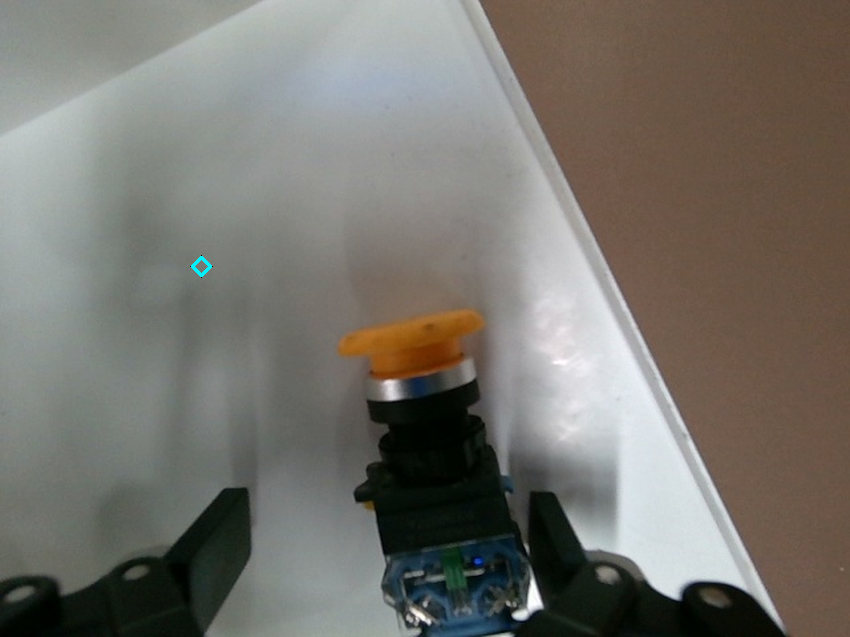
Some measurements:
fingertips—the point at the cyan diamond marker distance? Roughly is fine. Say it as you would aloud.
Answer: ninety-seven millimetres
